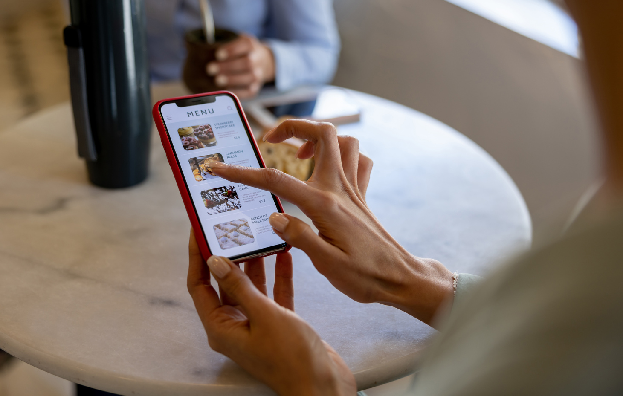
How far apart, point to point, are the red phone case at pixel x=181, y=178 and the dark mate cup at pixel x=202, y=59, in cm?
roughly 35.2 cm
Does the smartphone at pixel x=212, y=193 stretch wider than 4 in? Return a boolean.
false
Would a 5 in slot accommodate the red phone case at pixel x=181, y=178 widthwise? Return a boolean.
true
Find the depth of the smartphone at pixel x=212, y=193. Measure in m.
The depth is 0.577 m.
